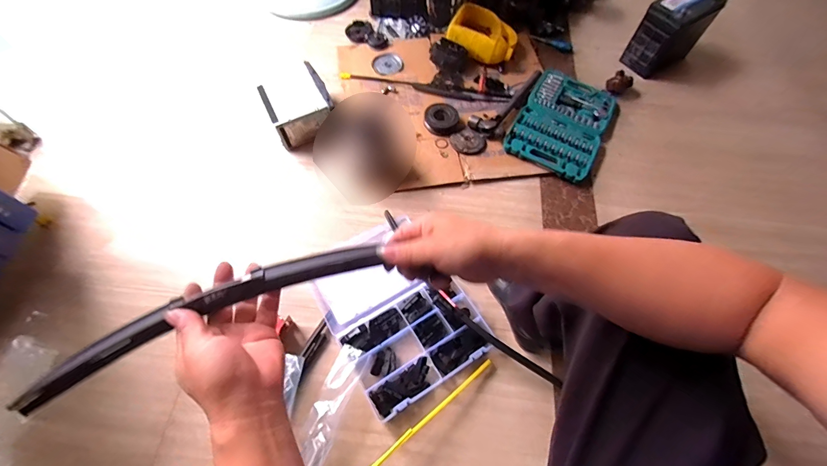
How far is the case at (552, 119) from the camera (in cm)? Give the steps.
Opposite edges: (580, 81), (541, 166)
Actual span ~ 29.1 cm
Span in the image = sqrt((580 - 541)**2 + (166 - 81)**2) = 94 px
Focal length ~ 370 px
Distance from the camera = focal length * actual span / span in the image = 370 * 29.1 / 94 = 114.5 cm
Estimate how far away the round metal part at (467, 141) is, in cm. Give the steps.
Opposite edges: (449, 140), (486, 140)
Actual span ~ 11.3 cm
Span in the image = 486 - 449 = 37 px
Distance from the camera = focal length * actual span / span in the image = 370 * 11.3 / 37 = 113.0 cm
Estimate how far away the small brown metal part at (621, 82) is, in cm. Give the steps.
Opposite edges: (610, 93), (630, 75)
Actual span ~ 8.9 cm
Span in the image = sqrt((630 - 610)**2 + (93 - 75)**2) = 27 px
Distance from the camera = focal length * actual span / span in the image = 370 * 8.9 / 27 = 122.0 cm
